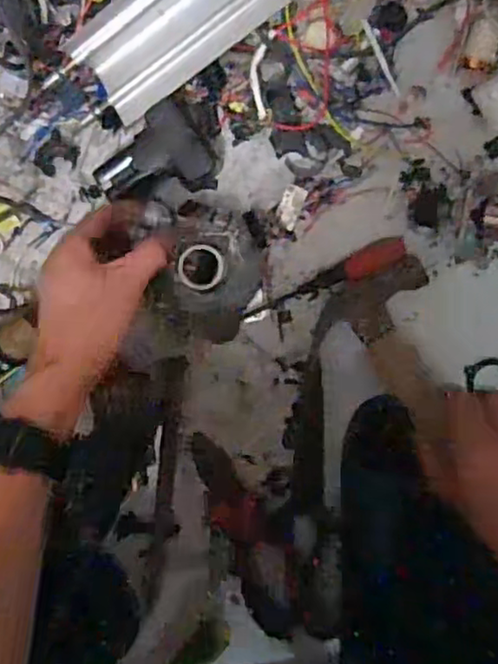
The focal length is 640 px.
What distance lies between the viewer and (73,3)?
55.1 centimetres

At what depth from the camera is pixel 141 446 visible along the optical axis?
62.7 cm

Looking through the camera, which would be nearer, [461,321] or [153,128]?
[153,128]

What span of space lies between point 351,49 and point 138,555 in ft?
1.67

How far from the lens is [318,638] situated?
2.117 feet

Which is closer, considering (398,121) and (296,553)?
(398,121)

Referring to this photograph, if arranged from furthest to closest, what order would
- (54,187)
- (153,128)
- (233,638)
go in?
(233,638) > (54,187) > (153,128)

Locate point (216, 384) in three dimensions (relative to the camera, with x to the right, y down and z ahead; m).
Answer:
(-0.032, 0.045, 0.626)

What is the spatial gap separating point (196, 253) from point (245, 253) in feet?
0.15

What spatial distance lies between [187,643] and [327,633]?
0.427 ft

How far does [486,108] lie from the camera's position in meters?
0.56

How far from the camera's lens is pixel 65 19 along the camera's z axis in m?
0.56

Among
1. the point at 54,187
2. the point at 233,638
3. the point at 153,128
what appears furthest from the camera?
the point at 233,638

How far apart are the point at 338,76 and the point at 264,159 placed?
0.332ft

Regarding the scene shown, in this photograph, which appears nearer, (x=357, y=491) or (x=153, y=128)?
(x=153, y=128)

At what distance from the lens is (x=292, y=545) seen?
25.62 inches

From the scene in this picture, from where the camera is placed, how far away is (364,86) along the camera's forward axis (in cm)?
56.8

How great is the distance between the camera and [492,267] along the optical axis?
1.985 ft

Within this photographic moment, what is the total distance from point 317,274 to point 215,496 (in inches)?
9.15

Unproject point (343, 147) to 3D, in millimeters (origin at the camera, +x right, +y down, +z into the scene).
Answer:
(87, -172, 583)

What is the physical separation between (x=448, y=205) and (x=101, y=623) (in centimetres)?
50.3

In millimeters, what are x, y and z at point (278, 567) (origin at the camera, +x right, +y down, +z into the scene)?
(25, 212, 653)

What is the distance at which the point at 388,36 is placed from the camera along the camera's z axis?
55.7cm
